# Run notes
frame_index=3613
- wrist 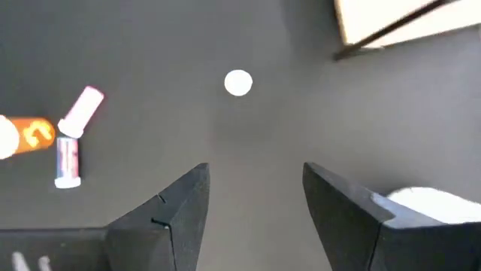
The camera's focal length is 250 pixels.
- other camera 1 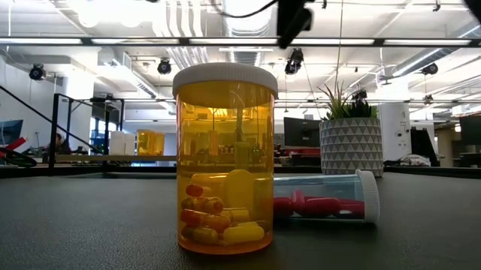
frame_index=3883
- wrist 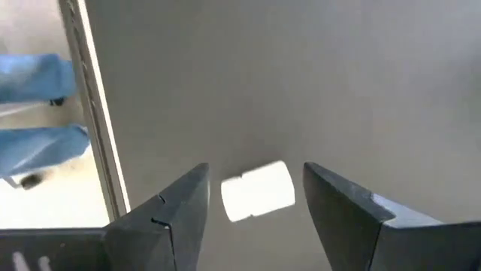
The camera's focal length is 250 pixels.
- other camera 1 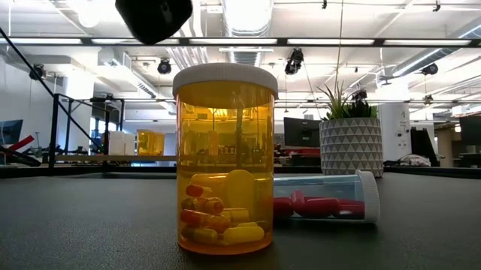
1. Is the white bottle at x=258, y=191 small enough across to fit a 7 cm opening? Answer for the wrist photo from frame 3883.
Yep.
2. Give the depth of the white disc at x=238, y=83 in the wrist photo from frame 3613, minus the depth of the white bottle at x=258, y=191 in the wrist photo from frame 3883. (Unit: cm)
10.5 cm.
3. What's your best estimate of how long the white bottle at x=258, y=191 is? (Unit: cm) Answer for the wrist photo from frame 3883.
About 6.6 cm.
